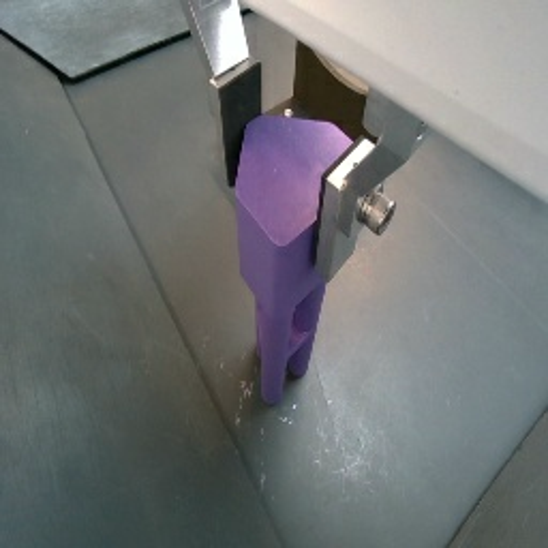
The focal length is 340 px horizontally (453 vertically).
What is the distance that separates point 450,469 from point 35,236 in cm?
30.5

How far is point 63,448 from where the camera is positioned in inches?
6.02

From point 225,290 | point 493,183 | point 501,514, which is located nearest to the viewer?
point 501,514

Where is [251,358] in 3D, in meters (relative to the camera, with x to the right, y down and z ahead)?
(-0.013, 0.049, 0.259)

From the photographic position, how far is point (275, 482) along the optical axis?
0.727 feet

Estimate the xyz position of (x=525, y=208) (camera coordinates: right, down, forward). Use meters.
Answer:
(0.259, -0.049, 0.332)

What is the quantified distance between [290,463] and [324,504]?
29 mm

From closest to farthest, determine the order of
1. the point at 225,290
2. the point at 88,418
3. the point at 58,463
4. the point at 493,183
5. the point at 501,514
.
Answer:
the point at 58,463 < the point at 88,418 < the point at 501,514 < the point at 225,290 < the point at 493,183

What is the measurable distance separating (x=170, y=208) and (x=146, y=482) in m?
0.203

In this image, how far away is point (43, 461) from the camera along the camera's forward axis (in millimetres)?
145

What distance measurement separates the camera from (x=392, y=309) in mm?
280

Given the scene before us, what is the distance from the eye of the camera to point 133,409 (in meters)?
0.188

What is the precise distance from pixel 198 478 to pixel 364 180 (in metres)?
0.154

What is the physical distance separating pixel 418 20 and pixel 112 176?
0.336 meters

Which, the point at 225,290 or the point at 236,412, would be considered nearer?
the point at 236,412

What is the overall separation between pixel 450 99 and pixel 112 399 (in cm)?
18.7

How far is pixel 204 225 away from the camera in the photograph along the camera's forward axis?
31.5cm

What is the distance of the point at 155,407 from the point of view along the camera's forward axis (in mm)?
198

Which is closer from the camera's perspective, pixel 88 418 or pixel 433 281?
pixel 88 418

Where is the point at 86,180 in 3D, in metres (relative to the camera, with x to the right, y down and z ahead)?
(-0.164, -0.063, 0.300)

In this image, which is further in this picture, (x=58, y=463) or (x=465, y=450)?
(x=465, y=450)

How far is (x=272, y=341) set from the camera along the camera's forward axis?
0.176 metres

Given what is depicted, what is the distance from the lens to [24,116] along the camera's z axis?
0.301m
